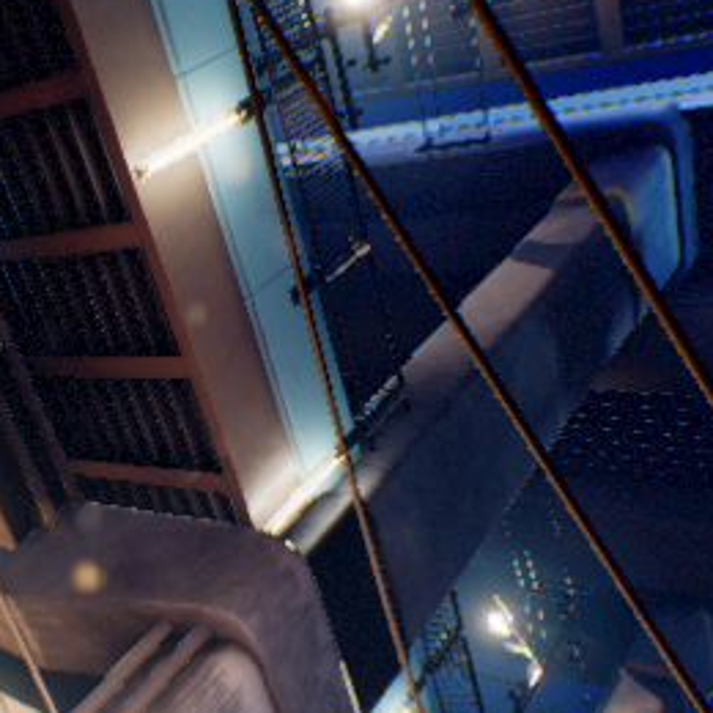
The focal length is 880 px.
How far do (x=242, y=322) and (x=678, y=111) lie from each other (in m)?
15.7

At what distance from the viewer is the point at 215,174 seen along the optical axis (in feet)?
34.6

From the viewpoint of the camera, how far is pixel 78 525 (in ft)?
40.4

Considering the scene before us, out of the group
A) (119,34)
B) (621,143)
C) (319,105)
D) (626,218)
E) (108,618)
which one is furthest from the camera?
(621,143)

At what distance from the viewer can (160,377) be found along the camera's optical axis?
35.7 feet

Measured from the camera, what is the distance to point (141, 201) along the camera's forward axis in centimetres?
955

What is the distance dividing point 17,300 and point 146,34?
14.0 feet

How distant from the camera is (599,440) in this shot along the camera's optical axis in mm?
28740

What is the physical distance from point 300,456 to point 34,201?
16.3 feet

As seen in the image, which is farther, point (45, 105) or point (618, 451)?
point (618, 451)

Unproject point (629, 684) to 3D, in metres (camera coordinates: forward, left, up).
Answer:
(26.54, -7.22, -9.23)

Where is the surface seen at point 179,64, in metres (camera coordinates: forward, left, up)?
(9.97, 2.08, 3.32)

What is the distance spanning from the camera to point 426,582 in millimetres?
14058

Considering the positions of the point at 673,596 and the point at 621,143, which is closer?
the point at 621,143

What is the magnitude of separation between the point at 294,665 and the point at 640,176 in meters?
14.6

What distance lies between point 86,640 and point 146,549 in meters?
1.49

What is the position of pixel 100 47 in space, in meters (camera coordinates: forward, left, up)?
(8.97, 2.72, 3.22)

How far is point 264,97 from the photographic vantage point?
11210 millimetres

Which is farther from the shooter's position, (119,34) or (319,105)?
(119,34)

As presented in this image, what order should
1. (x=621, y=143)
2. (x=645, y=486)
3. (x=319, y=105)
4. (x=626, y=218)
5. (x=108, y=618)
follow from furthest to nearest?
(x=645, y=486)
(x=621, y=143)
(x=626, y=218)
(x=108, y=618)
(x=319, y=105)

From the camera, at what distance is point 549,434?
1787 centimetres

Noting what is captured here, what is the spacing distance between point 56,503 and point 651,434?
19784 millimetres

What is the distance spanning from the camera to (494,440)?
15.9 metres
